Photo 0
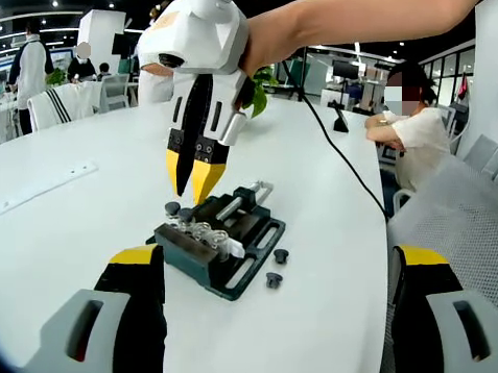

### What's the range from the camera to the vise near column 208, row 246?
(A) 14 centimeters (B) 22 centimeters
(B)

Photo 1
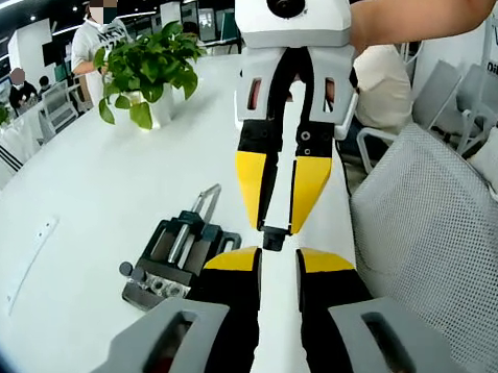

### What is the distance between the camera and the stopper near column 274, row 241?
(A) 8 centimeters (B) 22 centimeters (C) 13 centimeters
(C)

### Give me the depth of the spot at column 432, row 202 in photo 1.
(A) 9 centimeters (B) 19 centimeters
(B)

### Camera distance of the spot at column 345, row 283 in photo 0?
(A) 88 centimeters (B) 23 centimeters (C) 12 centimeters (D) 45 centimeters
(B)

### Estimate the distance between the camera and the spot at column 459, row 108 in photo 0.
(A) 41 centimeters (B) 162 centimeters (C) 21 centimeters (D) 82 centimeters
(B)

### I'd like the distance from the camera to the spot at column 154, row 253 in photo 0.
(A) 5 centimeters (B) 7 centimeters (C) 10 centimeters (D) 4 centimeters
(C)

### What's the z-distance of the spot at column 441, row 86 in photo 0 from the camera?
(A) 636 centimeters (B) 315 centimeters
(B)

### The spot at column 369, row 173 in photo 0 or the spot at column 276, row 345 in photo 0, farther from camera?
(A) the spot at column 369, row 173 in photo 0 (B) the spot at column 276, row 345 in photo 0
(A)

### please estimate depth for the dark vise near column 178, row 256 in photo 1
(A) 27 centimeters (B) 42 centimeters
(A)

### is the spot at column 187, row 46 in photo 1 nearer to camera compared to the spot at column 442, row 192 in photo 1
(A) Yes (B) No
(B)

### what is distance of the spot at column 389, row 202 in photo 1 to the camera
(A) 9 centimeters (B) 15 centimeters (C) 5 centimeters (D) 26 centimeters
(D)

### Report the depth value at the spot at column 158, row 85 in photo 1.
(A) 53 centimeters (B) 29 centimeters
(A)

